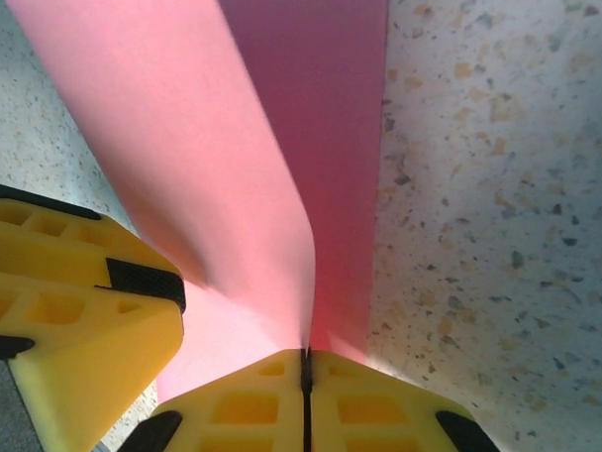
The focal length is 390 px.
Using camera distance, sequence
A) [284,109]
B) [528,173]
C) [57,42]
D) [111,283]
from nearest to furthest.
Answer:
1. [528,173]
2. [284,109]
3. [111,283]
4. [57,42]

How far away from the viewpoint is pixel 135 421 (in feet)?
0.739

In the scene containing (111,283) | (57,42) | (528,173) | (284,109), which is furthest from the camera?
(57,42)

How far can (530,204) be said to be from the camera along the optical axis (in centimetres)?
6.7

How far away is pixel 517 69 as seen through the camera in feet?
0.206

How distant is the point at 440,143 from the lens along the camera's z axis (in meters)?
0.074

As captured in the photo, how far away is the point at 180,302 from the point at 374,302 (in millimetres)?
59

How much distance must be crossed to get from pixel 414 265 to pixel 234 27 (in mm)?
68

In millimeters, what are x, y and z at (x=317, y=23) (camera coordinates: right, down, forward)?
(3, -42, 79)

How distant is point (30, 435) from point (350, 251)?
76 mm

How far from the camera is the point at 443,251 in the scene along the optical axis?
0.260 ft

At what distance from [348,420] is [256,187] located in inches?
2.29

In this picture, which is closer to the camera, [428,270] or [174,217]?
[428,270]

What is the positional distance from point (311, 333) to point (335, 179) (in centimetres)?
4.5

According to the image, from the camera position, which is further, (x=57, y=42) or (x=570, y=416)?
(x=57, y=42)

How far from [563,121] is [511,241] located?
0.022 m

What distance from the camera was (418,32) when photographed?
0.071 metres

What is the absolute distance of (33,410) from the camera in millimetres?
74

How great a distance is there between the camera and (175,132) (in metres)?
0.113

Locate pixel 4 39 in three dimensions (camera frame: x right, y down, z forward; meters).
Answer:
(-0.149, -0.094, 0.193)

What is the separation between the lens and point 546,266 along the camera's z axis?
0.068 meters

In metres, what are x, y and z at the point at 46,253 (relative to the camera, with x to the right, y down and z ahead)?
(-0.068, 0.007, 0.103)

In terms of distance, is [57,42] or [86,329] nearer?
[86,329]
